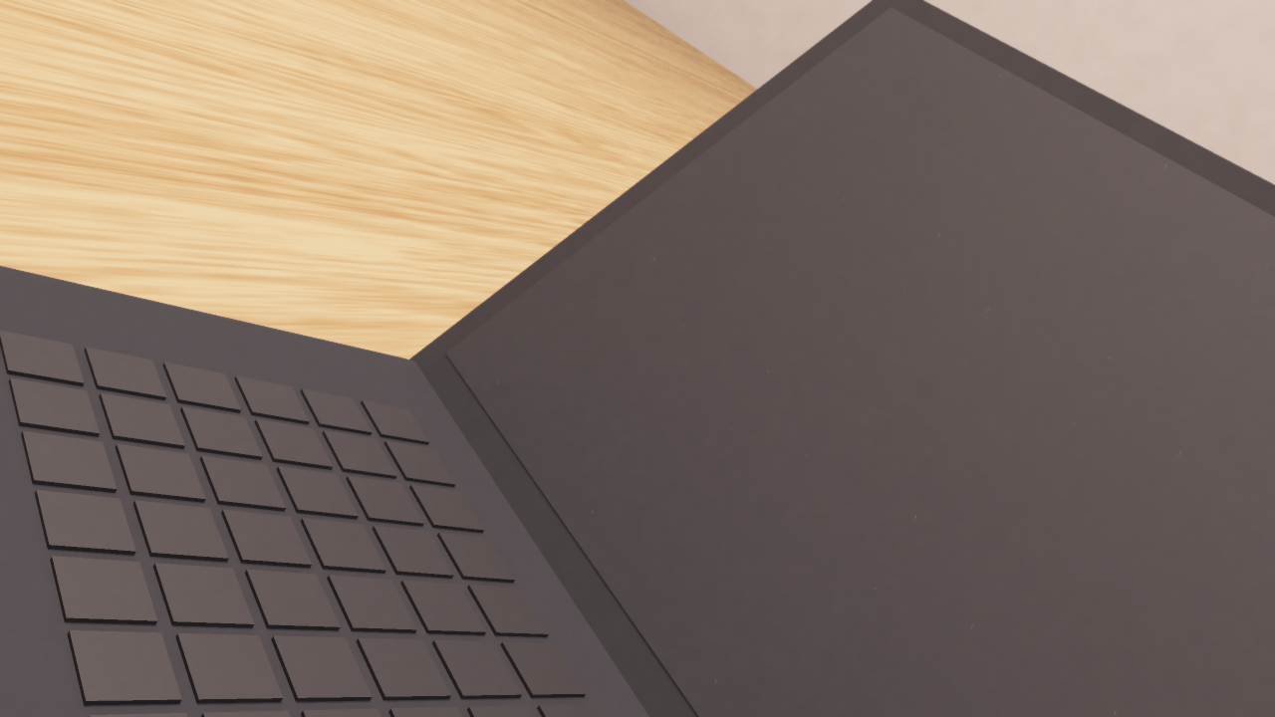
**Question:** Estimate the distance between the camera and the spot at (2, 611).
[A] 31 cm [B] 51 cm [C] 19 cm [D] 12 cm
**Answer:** C

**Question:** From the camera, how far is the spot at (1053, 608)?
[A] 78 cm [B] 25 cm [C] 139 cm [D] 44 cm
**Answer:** B

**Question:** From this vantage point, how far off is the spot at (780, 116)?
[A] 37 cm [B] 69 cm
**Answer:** A

